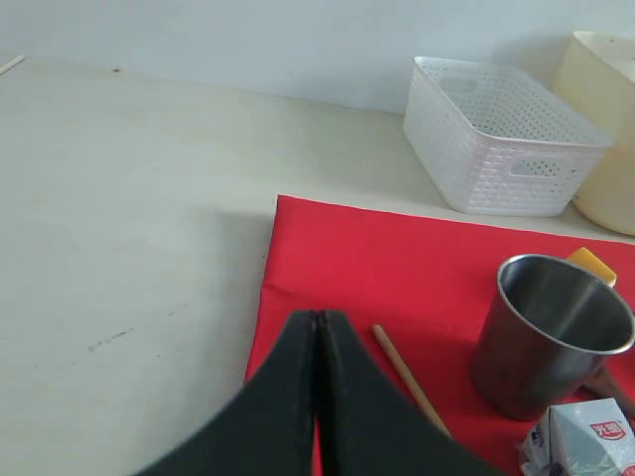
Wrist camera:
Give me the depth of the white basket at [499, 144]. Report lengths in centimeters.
I'd estimate 43.7 centimeters.
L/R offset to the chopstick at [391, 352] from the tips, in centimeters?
Roughly 4.9 centimeters to the right.
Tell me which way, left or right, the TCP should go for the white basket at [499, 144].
right
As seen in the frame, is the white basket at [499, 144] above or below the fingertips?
In the frame, the white basket at [499, 144] is above the fingertips.
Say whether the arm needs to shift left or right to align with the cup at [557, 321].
Right, as far as I can tell.
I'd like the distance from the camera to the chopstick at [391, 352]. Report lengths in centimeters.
Somewhere near 32.6 centimeters.
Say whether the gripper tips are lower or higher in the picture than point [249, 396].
In the picture, the gripper tips appear higher than point [249, 396].
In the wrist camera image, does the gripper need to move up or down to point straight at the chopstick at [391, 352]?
Down, toward the chopstick at [391, 352].
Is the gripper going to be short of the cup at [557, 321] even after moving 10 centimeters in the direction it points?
Yep
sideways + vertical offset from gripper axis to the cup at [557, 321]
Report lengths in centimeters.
Shift 15.5 centimeters to the right and 10.5 centimeters down.
